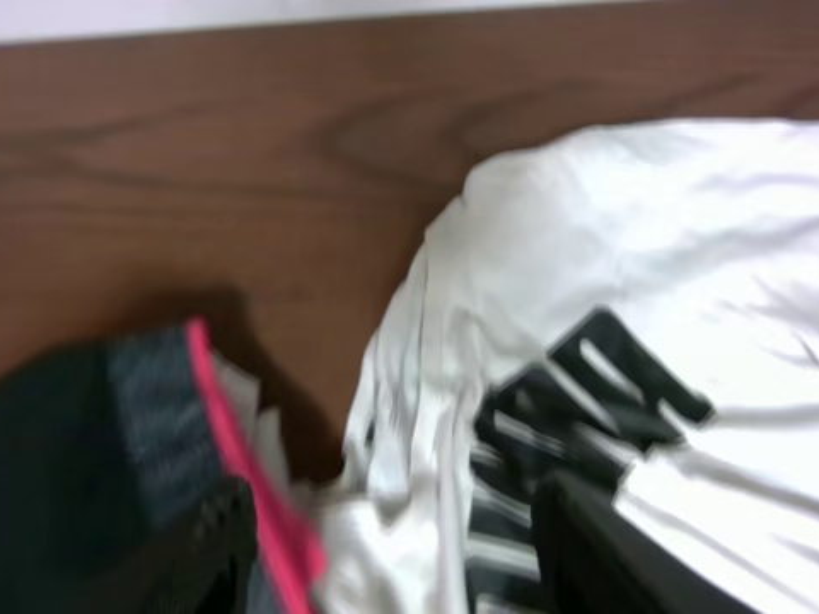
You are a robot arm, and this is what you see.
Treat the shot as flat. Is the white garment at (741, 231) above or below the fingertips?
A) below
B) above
B)

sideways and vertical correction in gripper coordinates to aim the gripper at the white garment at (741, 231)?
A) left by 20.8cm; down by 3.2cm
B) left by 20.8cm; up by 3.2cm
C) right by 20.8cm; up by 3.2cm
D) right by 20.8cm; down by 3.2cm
D)

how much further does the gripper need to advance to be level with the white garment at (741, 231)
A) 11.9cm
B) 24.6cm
B)

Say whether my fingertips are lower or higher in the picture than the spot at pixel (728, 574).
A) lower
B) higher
B)

